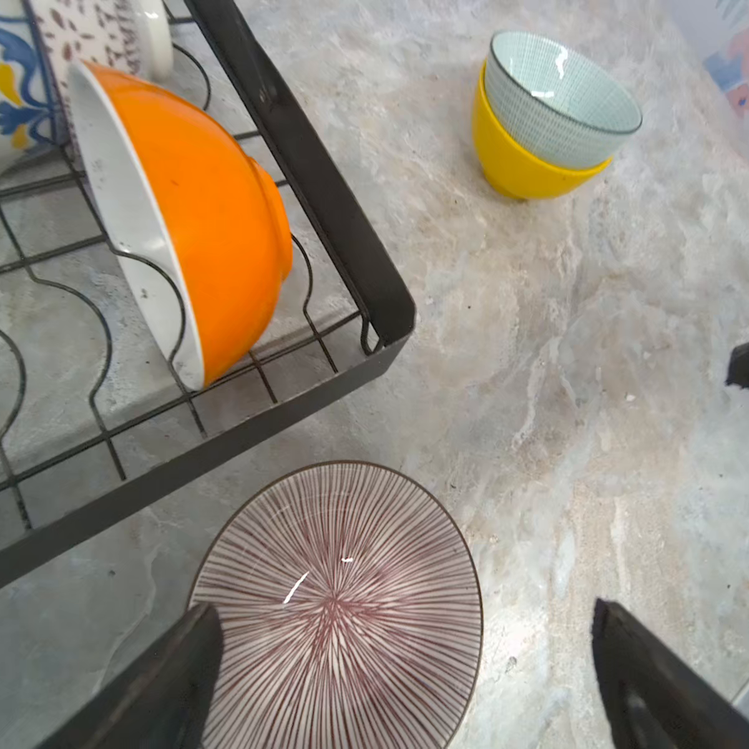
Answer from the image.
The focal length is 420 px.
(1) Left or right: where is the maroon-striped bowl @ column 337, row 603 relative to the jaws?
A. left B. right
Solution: A
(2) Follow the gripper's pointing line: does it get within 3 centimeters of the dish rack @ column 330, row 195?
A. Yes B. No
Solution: B
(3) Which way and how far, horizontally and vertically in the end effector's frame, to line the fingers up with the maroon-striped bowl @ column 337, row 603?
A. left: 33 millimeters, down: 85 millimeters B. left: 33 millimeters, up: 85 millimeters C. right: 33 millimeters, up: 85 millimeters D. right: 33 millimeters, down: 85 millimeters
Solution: A
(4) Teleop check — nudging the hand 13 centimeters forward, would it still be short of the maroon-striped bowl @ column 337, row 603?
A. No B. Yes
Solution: A
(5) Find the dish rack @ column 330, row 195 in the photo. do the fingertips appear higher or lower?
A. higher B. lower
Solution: B
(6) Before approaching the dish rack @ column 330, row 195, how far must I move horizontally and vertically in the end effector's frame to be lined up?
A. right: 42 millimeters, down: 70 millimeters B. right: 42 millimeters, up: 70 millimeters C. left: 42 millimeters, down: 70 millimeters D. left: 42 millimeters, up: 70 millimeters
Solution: D
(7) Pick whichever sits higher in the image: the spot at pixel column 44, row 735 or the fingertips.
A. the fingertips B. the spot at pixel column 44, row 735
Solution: A
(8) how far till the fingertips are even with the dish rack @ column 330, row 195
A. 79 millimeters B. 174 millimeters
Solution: B
